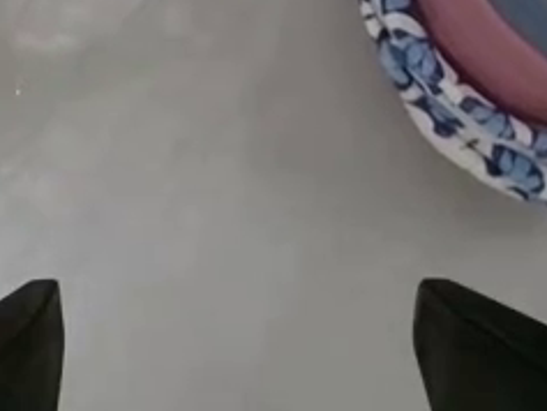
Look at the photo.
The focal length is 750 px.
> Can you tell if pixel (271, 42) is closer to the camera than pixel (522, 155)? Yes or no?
No
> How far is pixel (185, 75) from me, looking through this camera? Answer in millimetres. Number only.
295
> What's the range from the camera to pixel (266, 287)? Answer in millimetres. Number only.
279
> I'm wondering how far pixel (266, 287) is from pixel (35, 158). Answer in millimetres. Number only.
97
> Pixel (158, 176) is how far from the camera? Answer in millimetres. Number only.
277
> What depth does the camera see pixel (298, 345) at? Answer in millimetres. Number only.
276
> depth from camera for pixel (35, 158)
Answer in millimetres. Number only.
263
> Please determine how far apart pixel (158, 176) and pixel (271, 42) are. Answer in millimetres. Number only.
80
